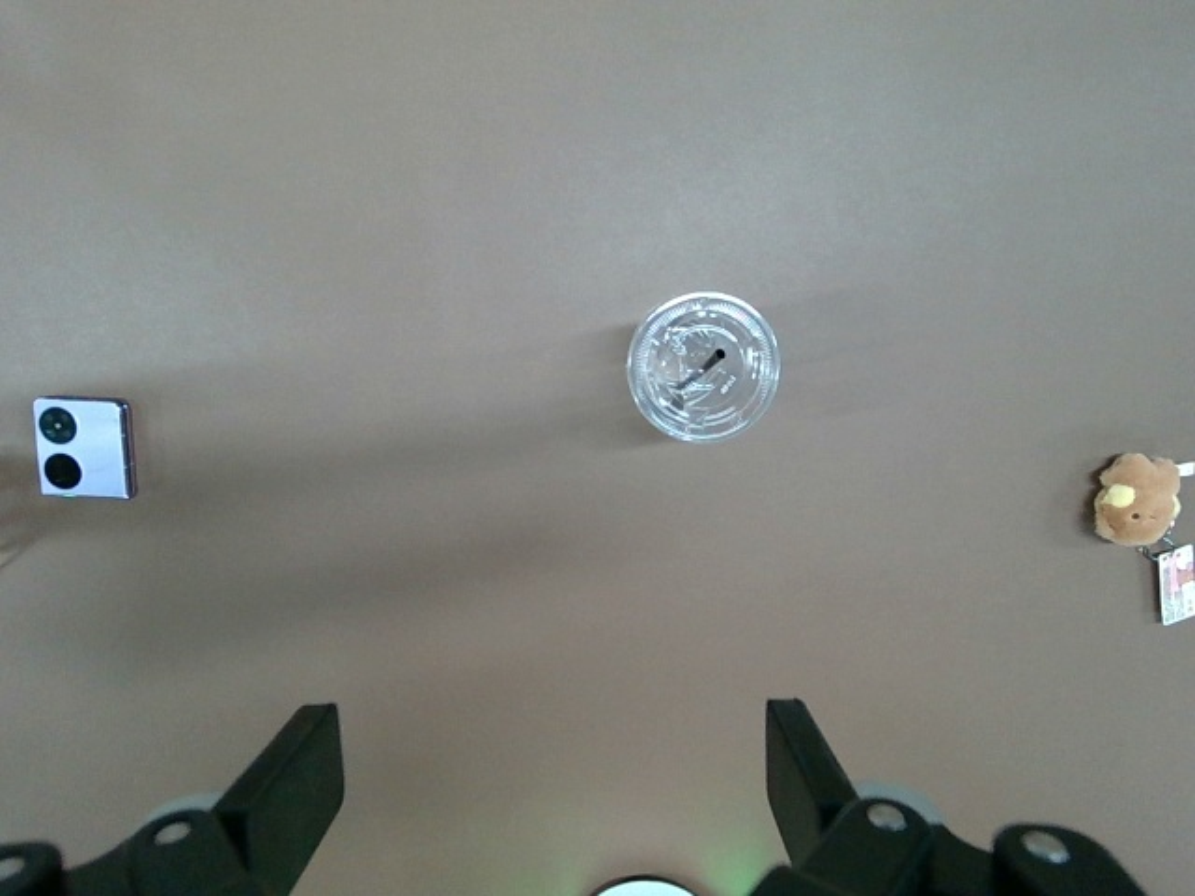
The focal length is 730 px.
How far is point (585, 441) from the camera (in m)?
0.62
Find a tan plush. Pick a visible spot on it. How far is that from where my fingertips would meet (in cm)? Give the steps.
Where the fingertips would meet: at (554, 714), depth ≈ 16.4 cm
Tan plush: at (1139, 504), depth ≈ 60.4 cm
Ahead = object depth - fingertip depth = 60.4 - 16.4 = 44.0 cm
Right of the fingertips ≈ 46.5 cm
Down from the fingertips ≈ -1.4 cm
Distance = √(ahead² + right² + down²) = √(44.0² + 46.5² + (-1.4)²) = 64.0 cm
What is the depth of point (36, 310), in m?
0.60
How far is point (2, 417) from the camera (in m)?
0.62
